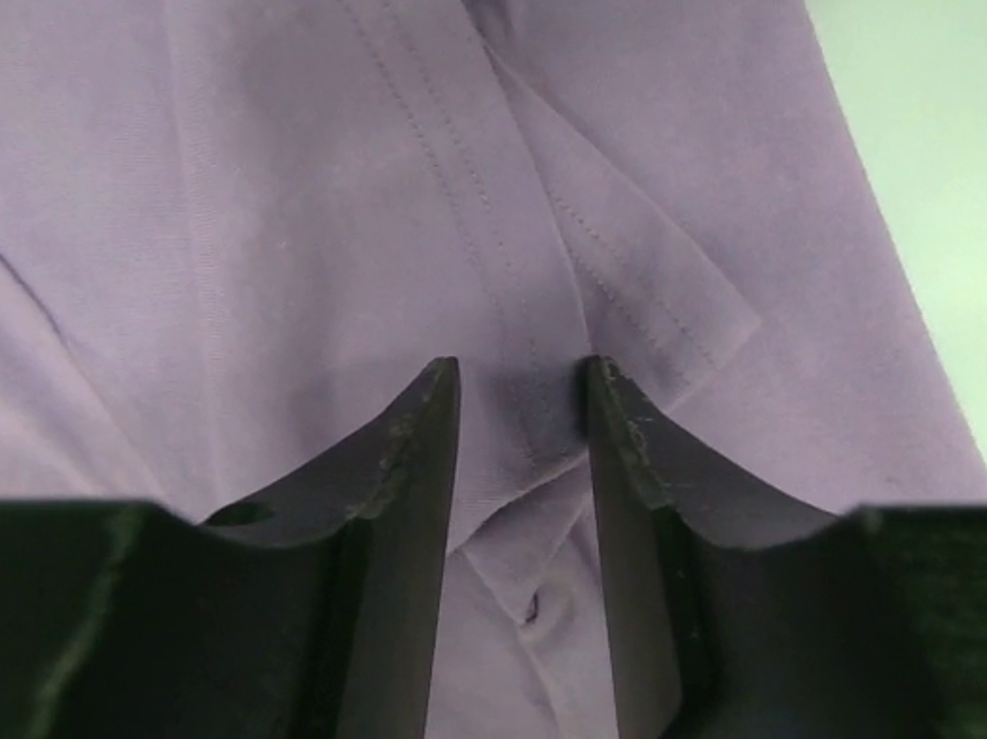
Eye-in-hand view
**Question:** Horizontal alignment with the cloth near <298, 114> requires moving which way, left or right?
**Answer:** It's left for the cloth near <298, 114>.

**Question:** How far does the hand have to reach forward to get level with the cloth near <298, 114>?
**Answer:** 4.9 cm more.

